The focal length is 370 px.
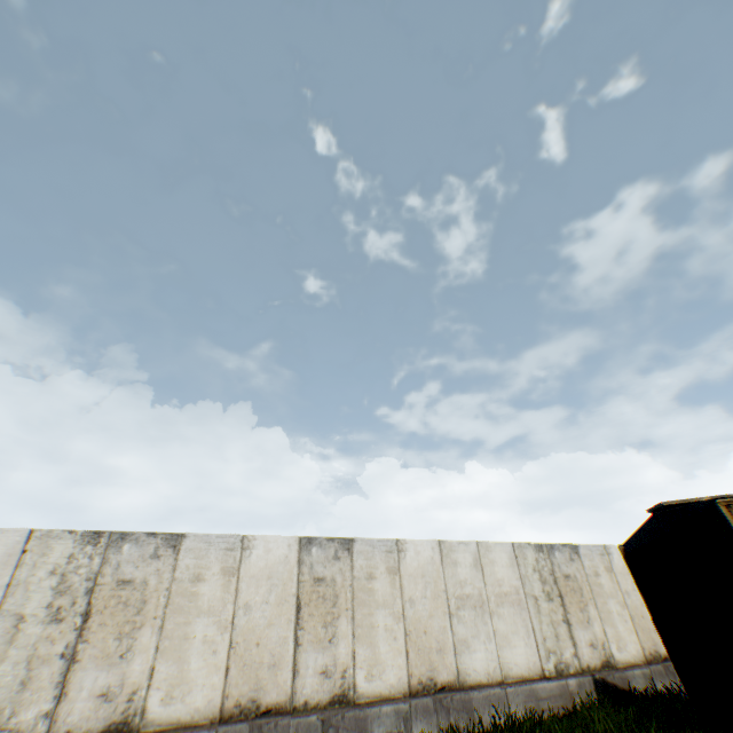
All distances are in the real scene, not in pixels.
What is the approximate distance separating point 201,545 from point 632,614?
12098 mm

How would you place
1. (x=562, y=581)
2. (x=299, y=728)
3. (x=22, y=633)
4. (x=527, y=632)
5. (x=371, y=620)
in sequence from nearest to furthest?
(x=22, y=633) → (x=299, y=728) → (x=371, y=620) → (x=527, y=632) → (x=562, y=581)

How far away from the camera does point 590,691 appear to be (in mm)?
8742

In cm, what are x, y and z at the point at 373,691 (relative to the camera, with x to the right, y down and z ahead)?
(15, 648, 731)

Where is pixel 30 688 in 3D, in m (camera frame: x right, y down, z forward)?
(-5.18, 4.97, 5.65)

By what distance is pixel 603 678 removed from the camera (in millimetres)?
9242

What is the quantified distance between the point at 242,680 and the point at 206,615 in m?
1.28

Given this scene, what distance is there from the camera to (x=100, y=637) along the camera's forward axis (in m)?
6.24

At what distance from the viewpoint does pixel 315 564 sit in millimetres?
8125

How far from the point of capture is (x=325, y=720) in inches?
266

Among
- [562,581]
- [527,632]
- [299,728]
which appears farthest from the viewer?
[562,581]

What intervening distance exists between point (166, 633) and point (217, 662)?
105 centimetres

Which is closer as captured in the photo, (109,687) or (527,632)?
(109,687)

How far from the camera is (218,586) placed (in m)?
7.23

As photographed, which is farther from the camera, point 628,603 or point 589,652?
point 628,603

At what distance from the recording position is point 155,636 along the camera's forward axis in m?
6.51

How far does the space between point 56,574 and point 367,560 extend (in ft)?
19.5

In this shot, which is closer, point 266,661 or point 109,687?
point 109,687

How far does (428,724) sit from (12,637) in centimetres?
762

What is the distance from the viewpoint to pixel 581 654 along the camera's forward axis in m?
9.40

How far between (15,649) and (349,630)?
5.65 meters

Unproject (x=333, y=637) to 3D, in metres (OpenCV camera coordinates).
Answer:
(-0.67, 5.57, 7.53)

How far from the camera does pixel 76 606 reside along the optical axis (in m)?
6.32
